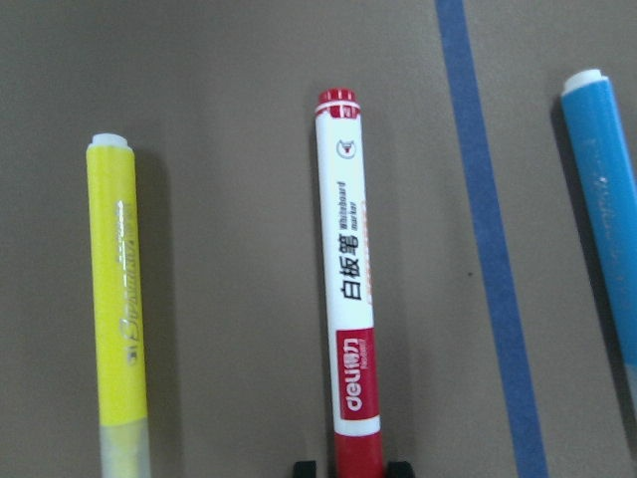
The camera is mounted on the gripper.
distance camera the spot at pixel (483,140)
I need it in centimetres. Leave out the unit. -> 16.5
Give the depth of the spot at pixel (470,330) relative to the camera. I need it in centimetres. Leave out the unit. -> 15.9
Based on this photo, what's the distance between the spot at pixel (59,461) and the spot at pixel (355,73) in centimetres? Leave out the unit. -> 17.5
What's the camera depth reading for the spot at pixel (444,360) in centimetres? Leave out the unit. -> 15.8
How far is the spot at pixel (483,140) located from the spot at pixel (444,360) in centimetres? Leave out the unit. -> 7.9
